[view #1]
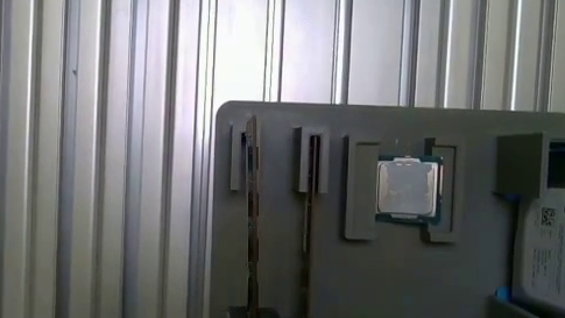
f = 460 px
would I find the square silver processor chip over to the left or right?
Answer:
right
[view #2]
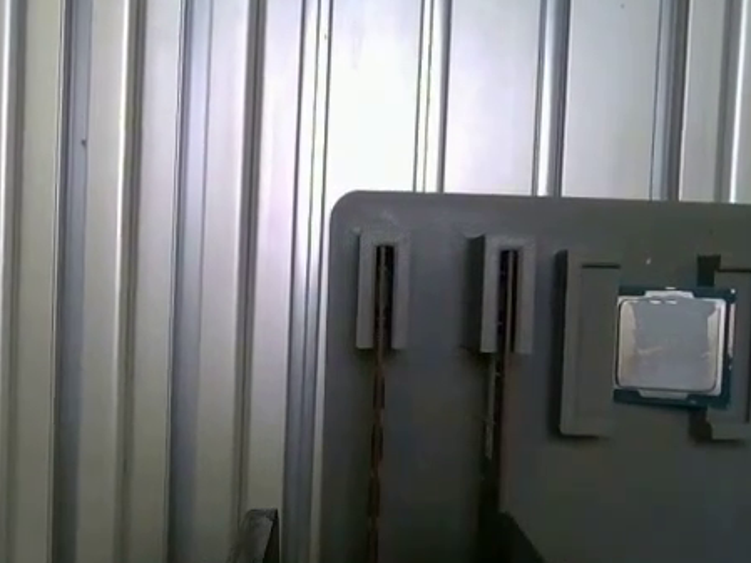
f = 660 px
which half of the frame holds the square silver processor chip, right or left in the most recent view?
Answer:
right
